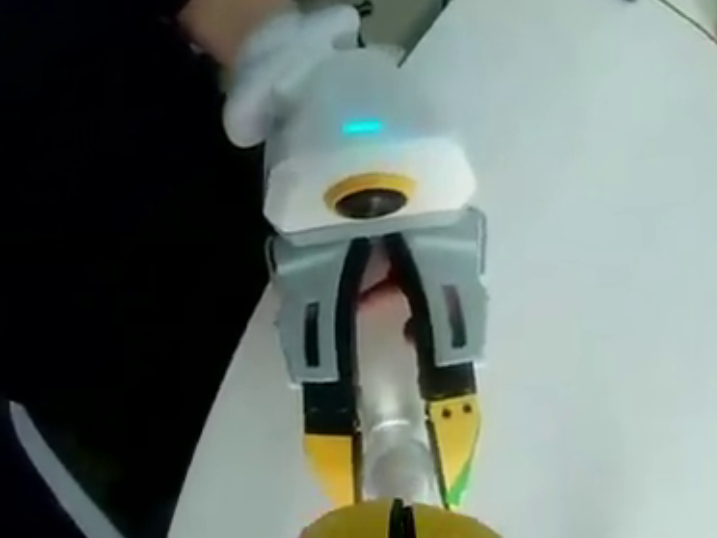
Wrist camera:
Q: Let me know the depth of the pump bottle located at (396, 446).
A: approximately 16.4 centimetres
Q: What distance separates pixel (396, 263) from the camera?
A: approximately 18.1 centimetres
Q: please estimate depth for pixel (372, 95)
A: approximately 11.3 centimetres
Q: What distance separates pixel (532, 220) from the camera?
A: approximately 24.7 centimetres
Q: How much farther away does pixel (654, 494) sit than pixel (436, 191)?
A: approximately 6.7 centimetres
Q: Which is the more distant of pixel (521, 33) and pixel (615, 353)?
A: pixel (521, 33)
